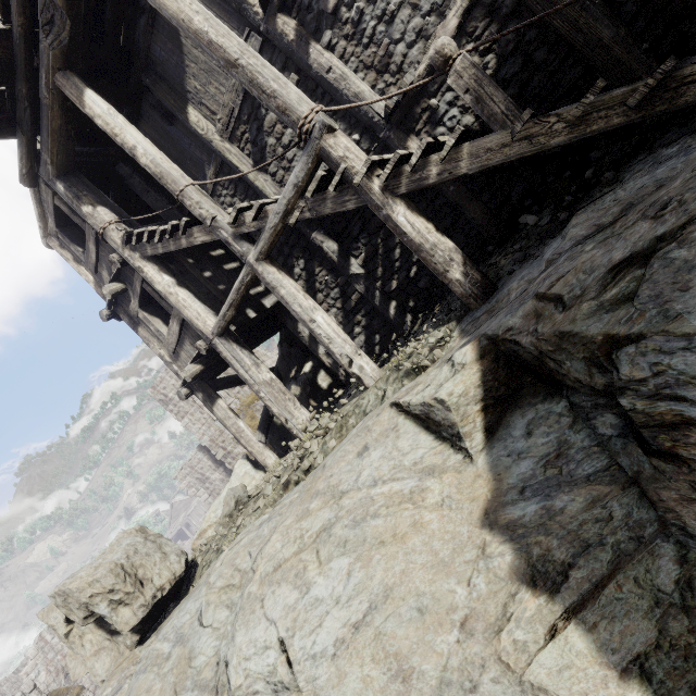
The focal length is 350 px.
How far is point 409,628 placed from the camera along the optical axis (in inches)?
103

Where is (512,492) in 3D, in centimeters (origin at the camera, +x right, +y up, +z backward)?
(133, -117, -282)

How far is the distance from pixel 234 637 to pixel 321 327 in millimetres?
4171

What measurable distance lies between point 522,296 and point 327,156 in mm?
3047

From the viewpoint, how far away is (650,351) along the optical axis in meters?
2.09

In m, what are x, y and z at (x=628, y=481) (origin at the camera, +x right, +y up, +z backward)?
(1.93, -0.92, -2.40)

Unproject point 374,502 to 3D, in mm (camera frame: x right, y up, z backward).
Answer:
(275, -1598, -3588)

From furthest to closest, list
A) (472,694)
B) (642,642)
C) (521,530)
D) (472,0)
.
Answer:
(472,0) > (521,530) > (472,694) > (642,642)

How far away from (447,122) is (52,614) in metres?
12.0

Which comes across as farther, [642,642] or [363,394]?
[363,394]

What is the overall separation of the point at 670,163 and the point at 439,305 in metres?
3.87

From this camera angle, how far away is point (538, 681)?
2.02 metres

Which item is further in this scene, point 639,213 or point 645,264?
point 639,213

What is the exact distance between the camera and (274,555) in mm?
4023

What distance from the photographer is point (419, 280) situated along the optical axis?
7.16 m

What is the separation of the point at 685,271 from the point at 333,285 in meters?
6.60

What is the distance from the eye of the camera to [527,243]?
4766 millimetres

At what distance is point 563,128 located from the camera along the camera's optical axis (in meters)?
3.44

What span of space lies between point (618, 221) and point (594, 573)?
270 cm

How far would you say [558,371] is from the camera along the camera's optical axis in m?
2.96

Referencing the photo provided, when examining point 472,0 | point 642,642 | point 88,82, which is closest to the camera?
point 642,642

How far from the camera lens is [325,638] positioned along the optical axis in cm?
301

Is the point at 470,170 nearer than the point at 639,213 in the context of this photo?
No
